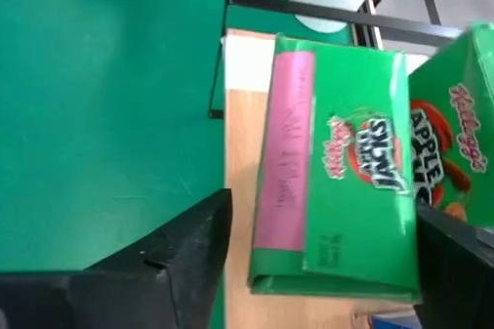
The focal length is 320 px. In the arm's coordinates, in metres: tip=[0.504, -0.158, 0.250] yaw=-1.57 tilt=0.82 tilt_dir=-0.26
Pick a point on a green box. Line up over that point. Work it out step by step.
Green box: at (330, 217)
Where the gripper would land: (315, 206)
Gap right in the picture ≈ -0.007 m (measured in the arm's xy plane; from this camera angle, the point appears right of the landing spot)
Gap up in the picture ≈ -0.010 m
Picture right, in the arm's axes = (cos(yaw), sin(yaw)) = (cos(-1.57), sin(-1.57)) = (0.001, -1.000)
Picture up, in the arm's axes = (-sin(yaw), cos(yaw)) = (1.000, 0.001)
Move = gap right * picture right + gap up * picture up = -0.007 * (0.001, -1.000) + (-0.010) * (1.000, 0.001) = (-0.010, 0.007) m
New position = tip + move = (0.504, -0.158) + (-0.010, 0.007) = (0.494, -0.151) m
Length of the move = sqrt((-0.010)^2 + 0.007^2) = 0.012 m
Lined up to begin with (within 0.02 m)? 0.012 < 0.02, so yes
